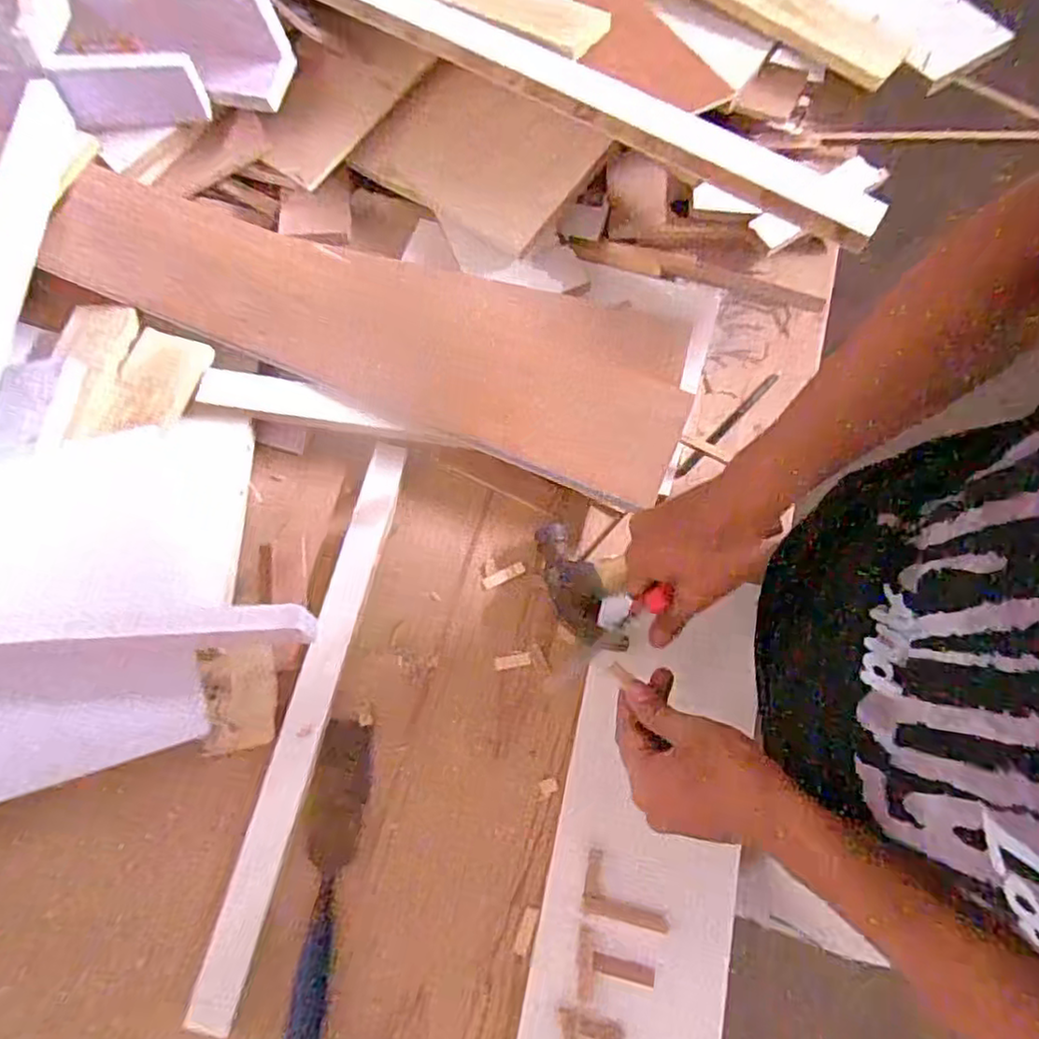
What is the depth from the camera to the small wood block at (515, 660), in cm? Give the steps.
Edges: (493, 665), (531, 657)
Actual size across the view: about 3.5 cm
Size in pixels = sqrt((531 - 493)^2 + (665 - 657)^2) = 39 px
Focal length: about 660 px
Distance = focal length * actual size / size in pixels = 660 * 3.5 / 39 = 59.2 cm
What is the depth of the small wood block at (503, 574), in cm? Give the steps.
Edges: (482, 586), (525, 566)
Actual size across the view: about 4.5 cm
Size in pixels = sqrt((525 - 482)^2 + (586 - 566)^2) = 47 px
Distance = focal length * actual size / size in pixels = 660 * 4.5 / 47 = 63.2 cm
